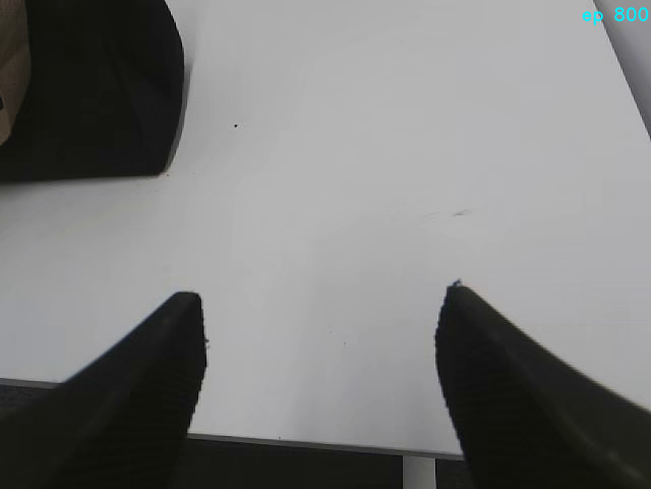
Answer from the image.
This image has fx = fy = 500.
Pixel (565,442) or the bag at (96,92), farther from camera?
the bag at (96,92)
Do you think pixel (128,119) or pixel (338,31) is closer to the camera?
pixel (128,119)
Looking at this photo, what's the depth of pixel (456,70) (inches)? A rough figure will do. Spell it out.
twenty inches
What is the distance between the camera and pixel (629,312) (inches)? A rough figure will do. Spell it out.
fourteen inches
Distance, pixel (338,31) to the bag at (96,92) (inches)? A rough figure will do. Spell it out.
eleven inches
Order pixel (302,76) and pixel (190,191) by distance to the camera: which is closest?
pixel (190,191)
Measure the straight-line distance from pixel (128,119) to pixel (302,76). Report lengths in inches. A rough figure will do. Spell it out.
seven inches
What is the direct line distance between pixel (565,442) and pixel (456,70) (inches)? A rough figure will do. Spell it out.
nineteen inches
